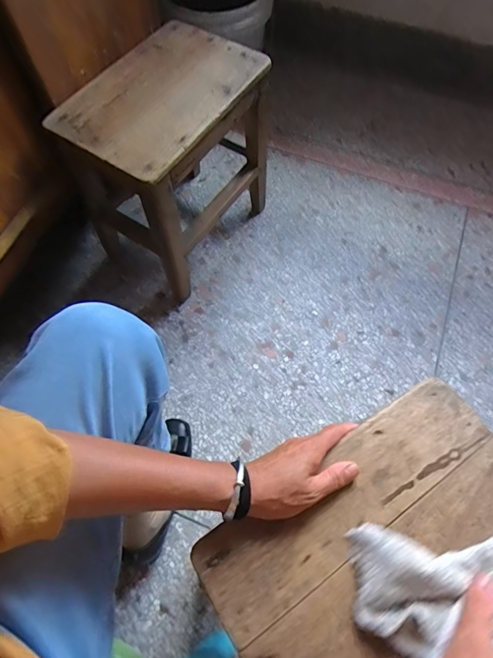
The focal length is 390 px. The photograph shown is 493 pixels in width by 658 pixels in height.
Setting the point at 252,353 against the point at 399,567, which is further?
the point at 252,353

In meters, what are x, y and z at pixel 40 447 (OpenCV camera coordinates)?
(-0.153, 0.088, 0.291)

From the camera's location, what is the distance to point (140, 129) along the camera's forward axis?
1.874 feet

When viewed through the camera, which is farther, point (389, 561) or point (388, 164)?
point (388, 164)

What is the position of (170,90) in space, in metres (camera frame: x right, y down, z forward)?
(-0.119, -0.374, 0.617)

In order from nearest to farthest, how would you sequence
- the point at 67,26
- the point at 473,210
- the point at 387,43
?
the point at 67,26, the point at 473,210, the point at 387,43

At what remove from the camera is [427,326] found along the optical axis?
0.833 metres

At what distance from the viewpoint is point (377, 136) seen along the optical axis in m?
1.085

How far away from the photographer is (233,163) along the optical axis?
1.031m

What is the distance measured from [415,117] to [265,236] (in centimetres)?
61.7

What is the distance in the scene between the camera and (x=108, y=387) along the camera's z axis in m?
0.365

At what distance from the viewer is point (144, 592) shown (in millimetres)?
628

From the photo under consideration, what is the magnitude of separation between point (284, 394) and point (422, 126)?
89.0 centimetres

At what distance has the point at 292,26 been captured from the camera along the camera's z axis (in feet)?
3.533

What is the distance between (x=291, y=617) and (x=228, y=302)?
0.605 meters

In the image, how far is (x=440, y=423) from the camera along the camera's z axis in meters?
0.403

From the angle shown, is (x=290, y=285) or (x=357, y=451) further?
(x=290, y=285)

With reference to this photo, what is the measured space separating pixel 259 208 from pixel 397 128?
19.97 inches

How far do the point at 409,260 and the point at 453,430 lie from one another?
23.08 inches

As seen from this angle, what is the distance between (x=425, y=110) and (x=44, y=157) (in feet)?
3.413

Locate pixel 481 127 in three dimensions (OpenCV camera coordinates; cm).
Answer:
(66.7, -57.2, 111.6)

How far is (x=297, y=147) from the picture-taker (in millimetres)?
1048

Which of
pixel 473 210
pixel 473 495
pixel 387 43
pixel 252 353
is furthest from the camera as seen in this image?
pixel 387 43
